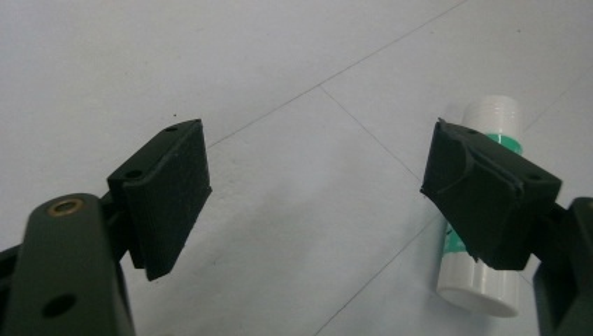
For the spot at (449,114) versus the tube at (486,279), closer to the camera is the tube at (486,279).
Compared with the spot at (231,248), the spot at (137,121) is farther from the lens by 1.1 inches.
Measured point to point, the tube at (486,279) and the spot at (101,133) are 7.0 inches apart.
